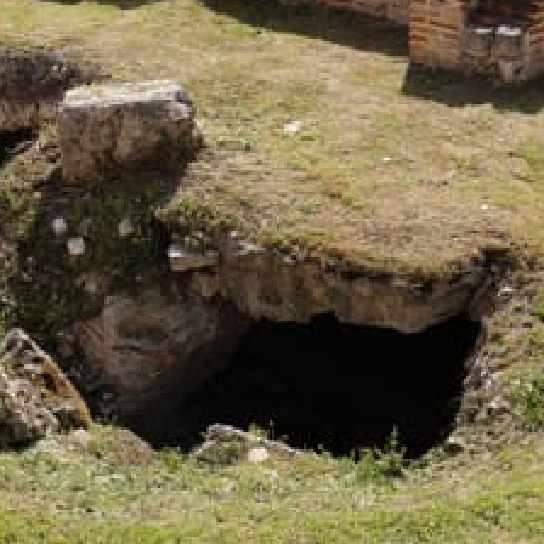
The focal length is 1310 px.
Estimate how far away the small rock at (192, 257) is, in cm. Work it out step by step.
Edges: (166, 254), (217, 263)
Real span ≈ 28.0 cm
Span in the image = √((217 - 166)² + (263 - 254)²) = 52 px
Depth = focal length · real span / span in the image = 1310 · 28.0 / 52 = 705.4 cm
